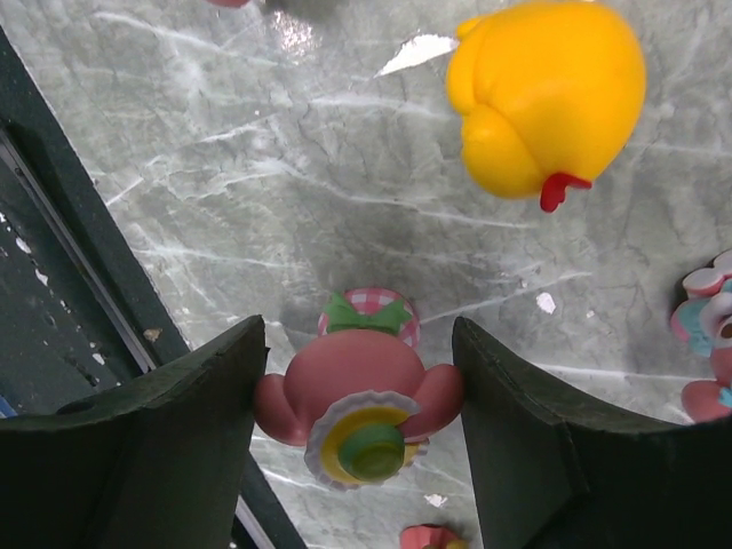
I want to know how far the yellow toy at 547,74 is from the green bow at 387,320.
0.086 m

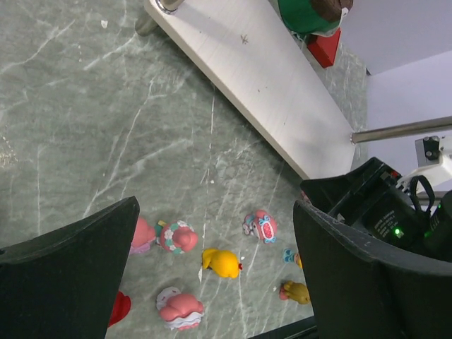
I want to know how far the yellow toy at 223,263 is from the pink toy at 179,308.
0.083 m

